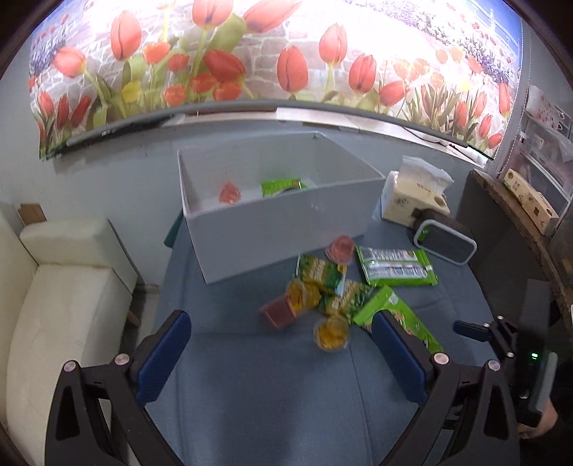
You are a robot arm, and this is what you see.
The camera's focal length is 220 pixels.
Prompt: Depth estimate for the white box at (279, 222), please. I need it in inches.
Response: 10.5in

Prompt: What depth would a depth sensor at the camera report for the red jelly cup at (229, 193) in inches?
Response: 15.5in

Prompt: Depth reading at the grey-rimmed container at (444, 244) in inches?
Response: 13.4in

Prompt: What's the front-to-back distance from the surface at (357, 190) to the tissue pack at (411, 193), relative to the camera in inches?
Response: 3.0in

Prompt: Distance of the surface at (345, 199) from the lens in inches?
Response: 11.4in

Prompt: What depth does the camera see the surface at (202, 353) at in inches?
Response: 8.9in

